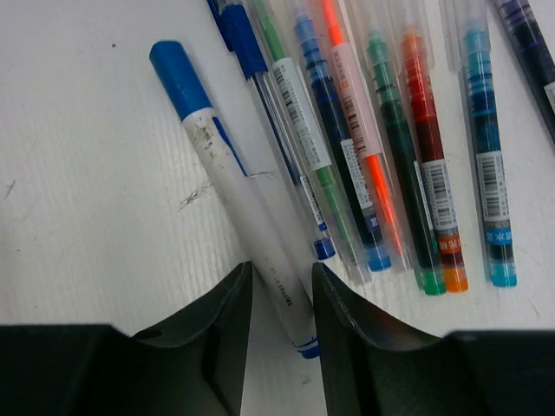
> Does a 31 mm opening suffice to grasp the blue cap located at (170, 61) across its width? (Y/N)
Y
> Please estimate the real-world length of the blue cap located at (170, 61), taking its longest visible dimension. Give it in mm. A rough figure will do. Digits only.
33
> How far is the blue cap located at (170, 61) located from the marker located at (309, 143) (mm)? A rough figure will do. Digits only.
66
